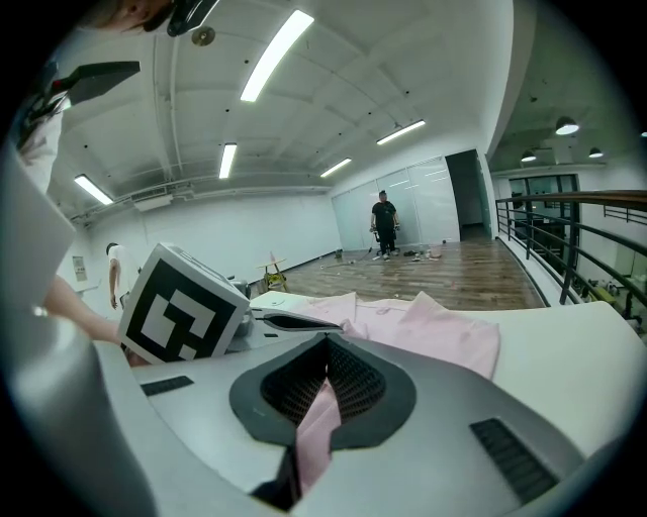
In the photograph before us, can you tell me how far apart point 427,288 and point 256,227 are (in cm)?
454.1

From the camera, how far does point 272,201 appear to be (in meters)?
4.70

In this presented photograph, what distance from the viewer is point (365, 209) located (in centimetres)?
517.5

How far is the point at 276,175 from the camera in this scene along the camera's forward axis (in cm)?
434.9

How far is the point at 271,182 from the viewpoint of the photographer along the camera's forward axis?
424.8cm

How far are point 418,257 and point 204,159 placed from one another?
18.078 ft

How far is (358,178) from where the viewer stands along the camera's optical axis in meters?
5.01

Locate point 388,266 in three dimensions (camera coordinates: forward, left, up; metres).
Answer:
(3.088, -1.320, -0.120)

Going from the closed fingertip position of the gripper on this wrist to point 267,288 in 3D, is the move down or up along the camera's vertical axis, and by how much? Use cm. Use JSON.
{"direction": "down", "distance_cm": 49.9}

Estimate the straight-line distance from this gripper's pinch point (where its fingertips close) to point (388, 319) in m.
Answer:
0.28

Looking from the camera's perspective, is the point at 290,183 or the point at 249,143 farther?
the point at 290,183

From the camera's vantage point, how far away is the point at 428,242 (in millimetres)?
4036

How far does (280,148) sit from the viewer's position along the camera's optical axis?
3502 mm

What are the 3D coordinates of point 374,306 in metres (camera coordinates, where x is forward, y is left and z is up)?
(0.392, -0.130, -0.125)

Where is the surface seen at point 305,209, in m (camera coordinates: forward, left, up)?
(5.488, 0.773, 1.910)

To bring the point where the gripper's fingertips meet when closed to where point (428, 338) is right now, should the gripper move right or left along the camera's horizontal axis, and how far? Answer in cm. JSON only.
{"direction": "right", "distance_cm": 19.1}

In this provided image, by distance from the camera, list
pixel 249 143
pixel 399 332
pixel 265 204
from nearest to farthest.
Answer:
pixel 399 332, pixel 249 143, pixel 265 204

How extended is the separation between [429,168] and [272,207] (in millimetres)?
4921

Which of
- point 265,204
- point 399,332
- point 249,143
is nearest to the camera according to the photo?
point 399,332

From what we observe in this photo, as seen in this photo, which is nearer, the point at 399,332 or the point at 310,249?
the point at 399,332

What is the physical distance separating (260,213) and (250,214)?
0.33 metres

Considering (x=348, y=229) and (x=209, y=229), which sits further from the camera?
(x=348, y=229)

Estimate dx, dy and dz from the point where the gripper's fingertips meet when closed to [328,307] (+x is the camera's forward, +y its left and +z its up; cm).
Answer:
(33.4, -1.2, -8.7)

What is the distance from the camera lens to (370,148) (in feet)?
14.04

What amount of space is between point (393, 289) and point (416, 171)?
12.515 feet

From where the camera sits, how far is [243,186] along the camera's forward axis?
145.68 inches

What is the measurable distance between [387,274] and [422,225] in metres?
2.54
